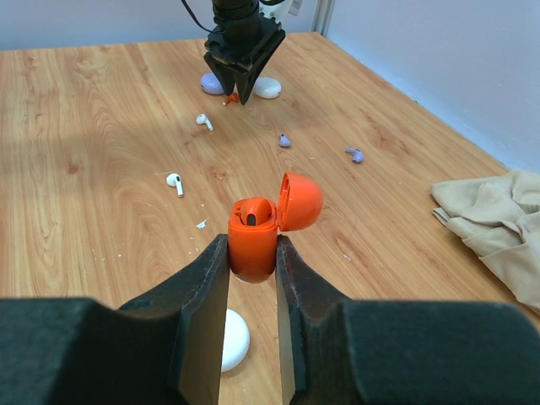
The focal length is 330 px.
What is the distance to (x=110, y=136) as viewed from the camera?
436 millimetres

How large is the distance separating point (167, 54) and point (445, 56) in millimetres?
516

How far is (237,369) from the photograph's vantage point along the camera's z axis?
26.1cm

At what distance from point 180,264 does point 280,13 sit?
1.241ft

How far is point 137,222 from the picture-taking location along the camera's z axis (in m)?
0.35

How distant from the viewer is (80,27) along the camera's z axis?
1.991 feet

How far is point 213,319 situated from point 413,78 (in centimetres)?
70.0

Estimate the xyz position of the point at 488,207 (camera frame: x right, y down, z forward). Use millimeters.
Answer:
(260, 8, 382)

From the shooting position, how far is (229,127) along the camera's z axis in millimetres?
485

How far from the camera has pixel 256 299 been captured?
0.30 meters

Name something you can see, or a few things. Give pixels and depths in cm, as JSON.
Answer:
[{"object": "orange case", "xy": [253, 253], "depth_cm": 12.9}]

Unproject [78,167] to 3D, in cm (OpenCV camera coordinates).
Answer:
(-22.5, -3.9, 38.9)

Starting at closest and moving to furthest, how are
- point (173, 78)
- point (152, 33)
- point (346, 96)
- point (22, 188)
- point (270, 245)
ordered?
point (270, 245), point (22, 188), point (173, 78), point (346, 96), point (152, 33)

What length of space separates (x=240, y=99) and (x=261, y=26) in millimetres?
113

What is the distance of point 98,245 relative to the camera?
12.62 inches

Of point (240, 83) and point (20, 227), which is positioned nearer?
point (20, 227)

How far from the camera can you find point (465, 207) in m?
0.41

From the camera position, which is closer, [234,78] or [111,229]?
[111,229]
